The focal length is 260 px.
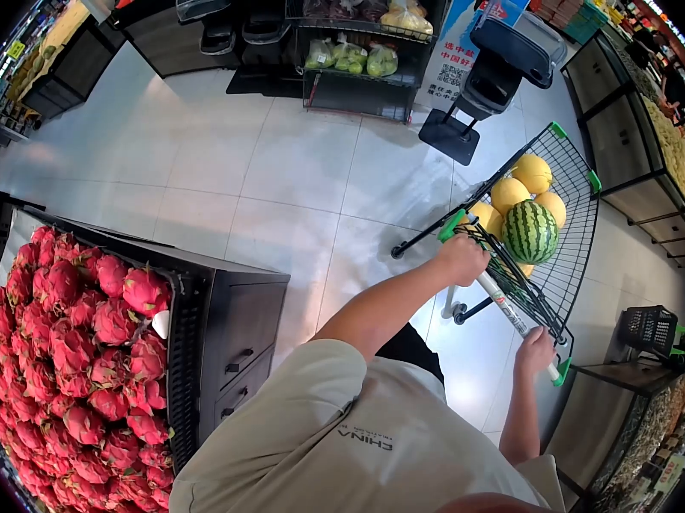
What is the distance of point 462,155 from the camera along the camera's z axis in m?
1.316

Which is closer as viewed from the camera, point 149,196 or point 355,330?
point 355,330

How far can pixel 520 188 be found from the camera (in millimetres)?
807

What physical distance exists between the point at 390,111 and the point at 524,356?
4.465 feet

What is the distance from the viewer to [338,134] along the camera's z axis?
133.4 cm

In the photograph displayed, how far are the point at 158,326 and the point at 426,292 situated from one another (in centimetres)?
49.6

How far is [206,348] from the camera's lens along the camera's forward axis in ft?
1.837

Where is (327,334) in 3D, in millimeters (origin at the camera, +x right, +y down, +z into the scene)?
(-19, 96, 313)

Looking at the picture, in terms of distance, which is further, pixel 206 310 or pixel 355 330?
pixel 206 310

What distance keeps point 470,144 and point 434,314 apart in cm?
98.5

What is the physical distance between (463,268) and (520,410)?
0.311m

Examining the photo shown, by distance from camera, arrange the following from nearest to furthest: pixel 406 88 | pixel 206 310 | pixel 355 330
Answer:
1. pixel 355 330
2. pixel 206 310
3. pixel 406 88

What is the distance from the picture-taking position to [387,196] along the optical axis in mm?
1329

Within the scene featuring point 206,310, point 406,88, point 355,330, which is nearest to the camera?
point 355,330

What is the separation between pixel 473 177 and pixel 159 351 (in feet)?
5.096

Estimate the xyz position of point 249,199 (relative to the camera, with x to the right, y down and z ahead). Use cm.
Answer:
(-49.4, -30.5, 132.4)

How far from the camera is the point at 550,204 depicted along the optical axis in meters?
0.764

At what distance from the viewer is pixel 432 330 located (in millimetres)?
1235

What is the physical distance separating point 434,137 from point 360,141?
0.442 metres

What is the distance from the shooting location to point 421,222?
1.307 metres

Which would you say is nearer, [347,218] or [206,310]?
[206,310]

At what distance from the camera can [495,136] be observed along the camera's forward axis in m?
1.276

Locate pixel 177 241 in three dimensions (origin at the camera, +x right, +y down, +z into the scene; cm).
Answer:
(-92.9, -8.9, 127.5)
